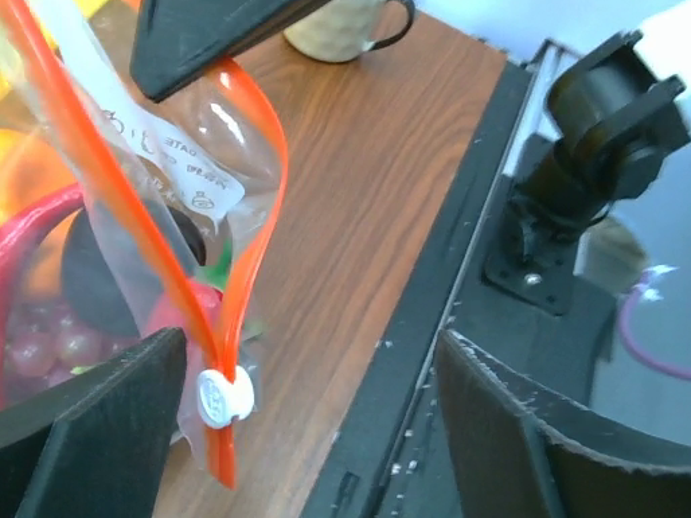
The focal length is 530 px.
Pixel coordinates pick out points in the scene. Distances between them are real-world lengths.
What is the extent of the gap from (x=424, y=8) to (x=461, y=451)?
2.131 ft

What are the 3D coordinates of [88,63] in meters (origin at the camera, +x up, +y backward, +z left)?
(0.067, -0.178, 0.089)

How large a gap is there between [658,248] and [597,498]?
485 mm

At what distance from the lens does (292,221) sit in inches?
15.14

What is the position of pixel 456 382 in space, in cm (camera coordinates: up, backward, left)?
(-3.0, -12.9, -2.7)

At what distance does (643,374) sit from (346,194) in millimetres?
259

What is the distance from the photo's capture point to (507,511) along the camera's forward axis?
92 millimetres

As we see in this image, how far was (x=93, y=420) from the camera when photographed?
0.299 feet

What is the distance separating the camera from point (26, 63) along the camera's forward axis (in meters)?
0.107

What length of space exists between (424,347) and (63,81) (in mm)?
286

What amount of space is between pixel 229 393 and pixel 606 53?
327mm

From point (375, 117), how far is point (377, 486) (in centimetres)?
31.3

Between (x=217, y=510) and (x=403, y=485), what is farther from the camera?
(x=403, y=485)

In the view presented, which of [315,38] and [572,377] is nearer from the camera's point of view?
[572,377]

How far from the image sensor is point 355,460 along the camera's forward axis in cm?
30.0

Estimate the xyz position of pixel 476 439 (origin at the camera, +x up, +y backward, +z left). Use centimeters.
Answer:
(-3.8, -11.1, -2.8)

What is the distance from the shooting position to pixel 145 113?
18.7cm

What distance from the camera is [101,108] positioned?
18.1 centimetres

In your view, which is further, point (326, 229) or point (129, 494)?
point (326, 229)

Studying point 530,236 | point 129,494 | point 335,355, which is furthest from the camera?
point 530,236

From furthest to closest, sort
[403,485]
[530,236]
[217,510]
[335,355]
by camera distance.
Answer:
1. [530,236]
2. [335,355]
3. [403,485]
4. [217,510]

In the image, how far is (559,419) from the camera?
0.088 meters

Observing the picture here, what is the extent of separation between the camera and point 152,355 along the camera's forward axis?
122 mm
